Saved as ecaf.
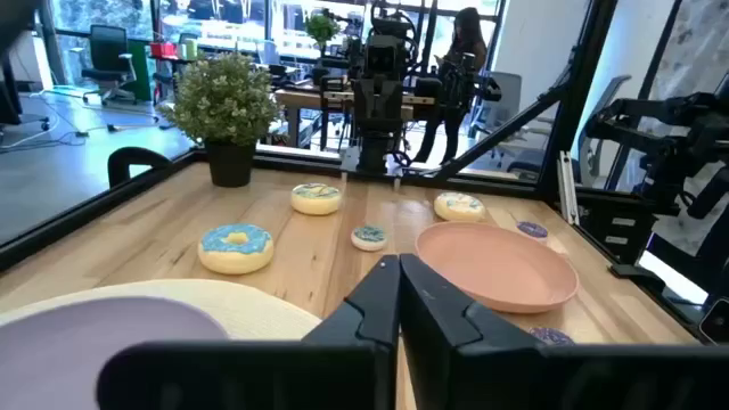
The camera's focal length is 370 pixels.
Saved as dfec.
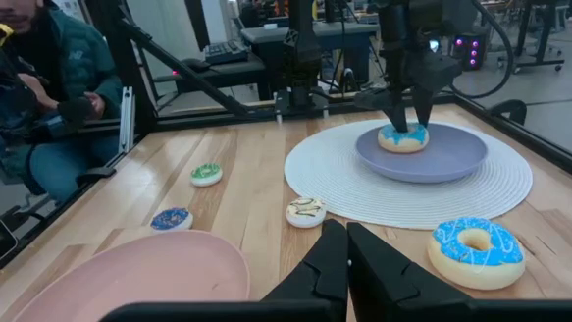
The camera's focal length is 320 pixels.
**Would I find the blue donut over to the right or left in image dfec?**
right

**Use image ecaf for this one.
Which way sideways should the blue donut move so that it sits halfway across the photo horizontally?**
right

